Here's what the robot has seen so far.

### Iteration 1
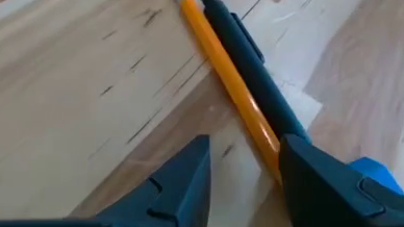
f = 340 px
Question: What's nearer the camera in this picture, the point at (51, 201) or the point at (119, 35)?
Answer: The point at (51, 201).

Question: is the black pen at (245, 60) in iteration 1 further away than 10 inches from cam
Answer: No.

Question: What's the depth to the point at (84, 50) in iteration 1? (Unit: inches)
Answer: 4.2 inches.


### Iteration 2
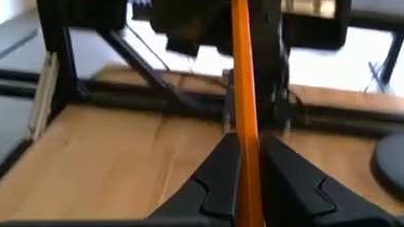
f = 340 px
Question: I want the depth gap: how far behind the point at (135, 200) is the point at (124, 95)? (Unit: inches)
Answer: 7.4 inches.

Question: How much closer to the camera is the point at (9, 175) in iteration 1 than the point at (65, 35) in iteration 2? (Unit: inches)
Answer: 19.4 inches.


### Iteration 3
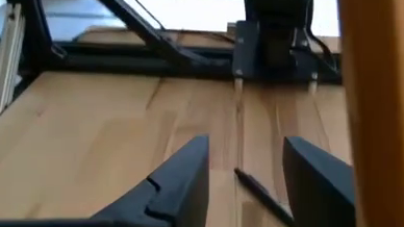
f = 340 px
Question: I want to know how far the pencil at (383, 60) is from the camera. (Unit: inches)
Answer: 1.5 inches.

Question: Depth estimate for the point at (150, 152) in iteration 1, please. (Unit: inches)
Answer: 3.7 inches.

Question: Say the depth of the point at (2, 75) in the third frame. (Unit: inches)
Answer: 18.3 inches.


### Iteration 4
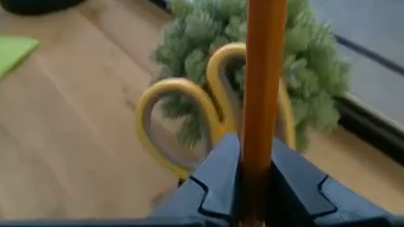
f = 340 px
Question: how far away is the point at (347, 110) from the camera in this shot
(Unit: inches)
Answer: 12.5 inches.

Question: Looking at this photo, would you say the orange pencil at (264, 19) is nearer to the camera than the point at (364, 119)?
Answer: Yes.

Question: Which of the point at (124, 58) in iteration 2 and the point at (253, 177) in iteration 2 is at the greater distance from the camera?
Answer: The point at (124, 58) in iteration 2.

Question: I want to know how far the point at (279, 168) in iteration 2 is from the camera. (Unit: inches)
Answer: 3.1 inches.


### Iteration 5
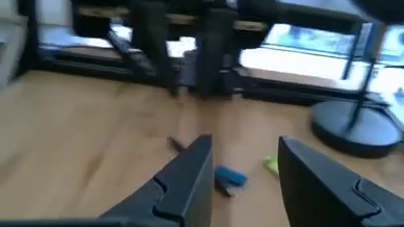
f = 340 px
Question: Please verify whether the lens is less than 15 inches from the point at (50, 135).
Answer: No.

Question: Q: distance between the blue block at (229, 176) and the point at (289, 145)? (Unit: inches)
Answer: 14.5 inches.

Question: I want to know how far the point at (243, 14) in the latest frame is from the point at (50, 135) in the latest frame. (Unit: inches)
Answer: 13.7 inches.

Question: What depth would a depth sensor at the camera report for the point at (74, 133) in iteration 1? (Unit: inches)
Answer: 3.7 inches.

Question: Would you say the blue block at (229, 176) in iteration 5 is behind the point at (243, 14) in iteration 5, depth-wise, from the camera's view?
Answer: Yes.

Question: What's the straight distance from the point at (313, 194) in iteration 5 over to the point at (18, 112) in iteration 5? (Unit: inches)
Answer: 22.1 inches.

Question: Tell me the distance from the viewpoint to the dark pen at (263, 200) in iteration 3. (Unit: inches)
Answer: 13.0 inches.

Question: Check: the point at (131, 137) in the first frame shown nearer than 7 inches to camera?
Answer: Yes.

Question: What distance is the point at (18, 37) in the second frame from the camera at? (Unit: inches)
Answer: 112.8 inches.

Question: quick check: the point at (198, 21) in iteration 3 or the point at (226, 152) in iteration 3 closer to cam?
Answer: The point at (226, 152) in iteration 3.

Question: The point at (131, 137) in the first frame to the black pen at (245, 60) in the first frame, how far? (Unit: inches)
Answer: 1.7 inches.

